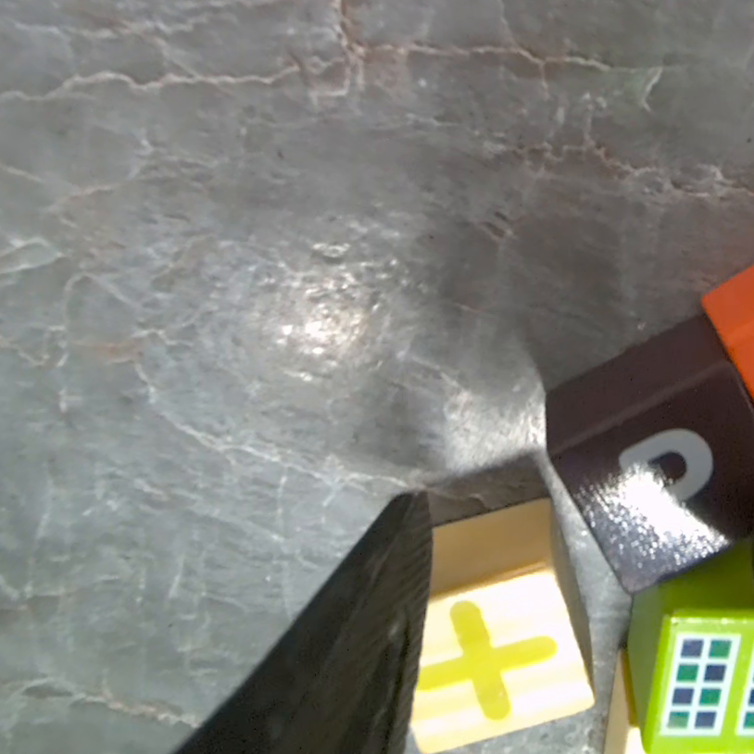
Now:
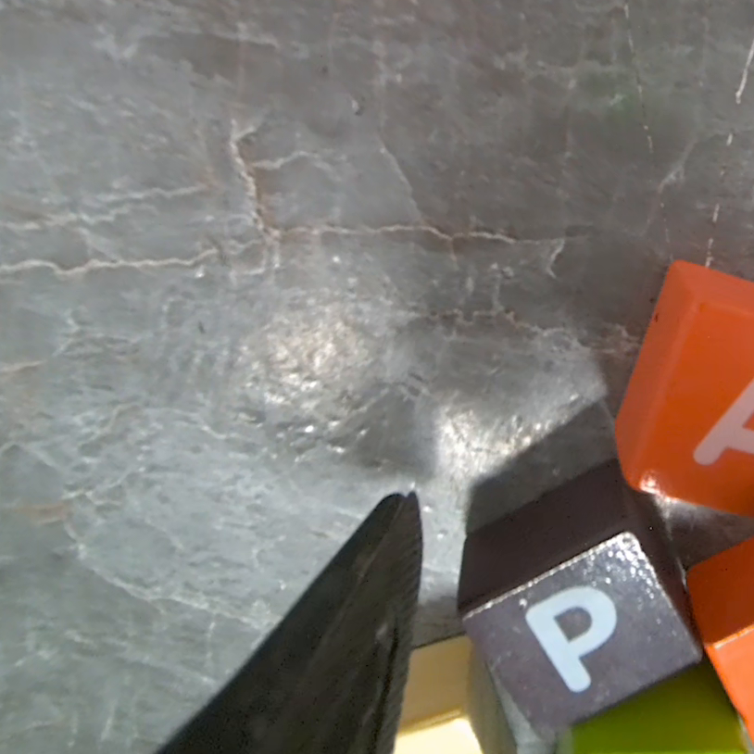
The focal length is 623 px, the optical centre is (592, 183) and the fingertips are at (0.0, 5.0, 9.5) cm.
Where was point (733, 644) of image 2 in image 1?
out of view
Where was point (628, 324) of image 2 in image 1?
[723, 166]
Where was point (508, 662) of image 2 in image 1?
[599, 509]
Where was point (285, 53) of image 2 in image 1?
out of view
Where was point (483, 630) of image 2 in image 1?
[575, 473]
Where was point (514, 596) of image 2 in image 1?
[607, 439]
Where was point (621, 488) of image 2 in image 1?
[712, 341]
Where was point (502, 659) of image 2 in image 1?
[592, 505]
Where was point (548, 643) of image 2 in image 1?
[641, 490]
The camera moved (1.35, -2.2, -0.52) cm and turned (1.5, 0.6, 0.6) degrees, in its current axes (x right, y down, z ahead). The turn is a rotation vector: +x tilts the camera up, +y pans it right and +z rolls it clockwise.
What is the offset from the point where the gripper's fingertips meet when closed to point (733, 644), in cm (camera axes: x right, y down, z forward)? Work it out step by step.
In image 1: out of view, so can't triangulate
Estimated depth: about 10.3 cm
Right of the camera: about 2.3 cm
Down from the camera: about 7.2 cm
Offset = (right, down, depth) - fingertips = (2.3, 7.2, 10.3) - (0.0, 5.0, 9.5) = (2.3, 2.2, 0.8) cm
Would the fingertips close on that exact spot? no
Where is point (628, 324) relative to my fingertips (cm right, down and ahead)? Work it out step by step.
In image 1: (723, 166)
Lens distortion: small
Corrected for the turn = (723, 166) rotated by (-1.5, -0.6, -0.6) degrees = (716, 181)
Shift in y = 181 - 324 = -143 px
Pixels from centre = 181 - 183 = -2 px
Depth = (focal length * move down - pixels from centre * move ahead) / shift = (623 * (-2.2) - (-2) * (-0.52)) / (-143) = (-1370.6 - 1.04) / (-143) = -1371.64 / (-143) = 9.6 cm
Right of the camera: about 0.6 cm
Down from the camera: about 2.0 cm
Offset = (right, down, depth) - fingertips = (0.6, 2.0, 9.6) - (0.0, 5.0, 9.5) = (0.6, -3.0, 0.1) cm
Would the fingertips close on that exact spot? no
